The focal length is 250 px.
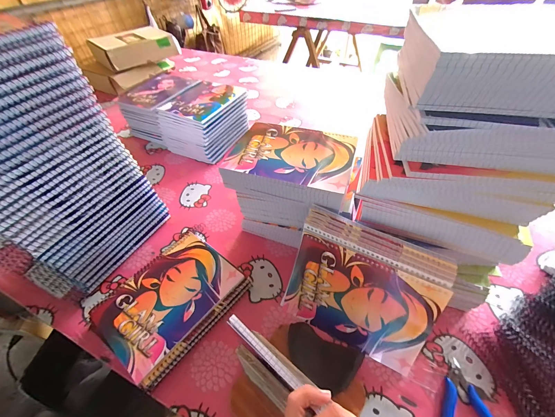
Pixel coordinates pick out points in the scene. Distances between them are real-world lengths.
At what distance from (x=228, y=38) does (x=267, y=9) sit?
0.368 metres

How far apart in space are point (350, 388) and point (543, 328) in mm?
296

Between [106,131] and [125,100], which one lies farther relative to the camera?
[125,100]

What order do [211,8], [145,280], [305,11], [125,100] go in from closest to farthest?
1. [145,280]
2. [125,100]
3. [211,8]
4. [305,11]

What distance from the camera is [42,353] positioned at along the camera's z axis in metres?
0.881

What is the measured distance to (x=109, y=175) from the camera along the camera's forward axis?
0.414 metres

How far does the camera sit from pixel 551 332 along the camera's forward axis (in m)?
0.363

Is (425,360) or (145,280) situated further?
(145,280)

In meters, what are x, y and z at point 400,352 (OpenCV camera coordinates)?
(0.171, 0.200, 0.355)

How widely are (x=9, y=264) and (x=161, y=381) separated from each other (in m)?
0.252

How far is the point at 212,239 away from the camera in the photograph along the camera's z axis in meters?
0.520

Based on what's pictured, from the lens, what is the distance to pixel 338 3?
2.103 m

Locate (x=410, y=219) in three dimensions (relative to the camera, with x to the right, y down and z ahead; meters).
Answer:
(0.181, 0.015, 0.346)

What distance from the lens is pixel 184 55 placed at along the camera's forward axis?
4.068 feet

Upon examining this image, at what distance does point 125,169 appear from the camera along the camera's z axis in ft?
1.427

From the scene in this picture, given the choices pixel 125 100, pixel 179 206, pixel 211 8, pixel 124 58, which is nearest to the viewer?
pixel 179 206

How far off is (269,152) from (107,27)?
1.514 m

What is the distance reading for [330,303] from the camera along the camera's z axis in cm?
38.5

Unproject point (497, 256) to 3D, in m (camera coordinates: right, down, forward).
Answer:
(0.280, 0.061, 0.324)

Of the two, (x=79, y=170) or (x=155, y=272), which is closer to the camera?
(x=79, y=170)

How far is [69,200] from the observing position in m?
0.369

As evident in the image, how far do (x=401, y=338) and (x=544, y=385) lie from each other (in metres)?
0.181

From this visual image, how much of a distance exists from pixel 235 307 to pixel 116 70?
98.6 centimetres
